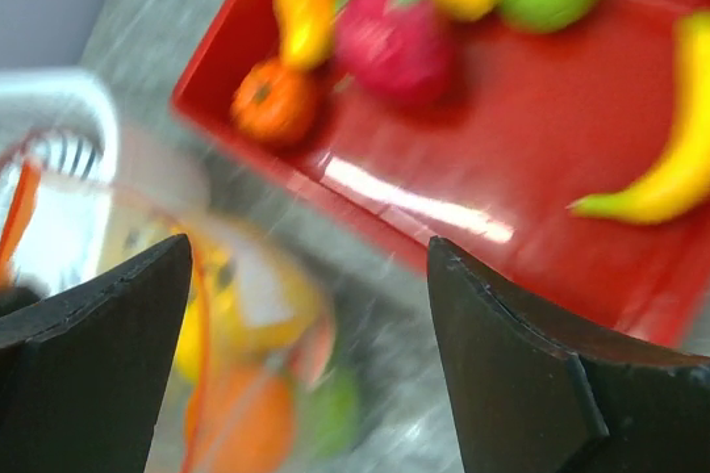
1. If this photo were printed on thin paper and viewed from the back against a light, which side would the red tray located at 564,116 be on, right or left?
Left.
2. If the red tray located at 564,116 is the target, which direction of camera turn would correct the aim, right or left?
Right.
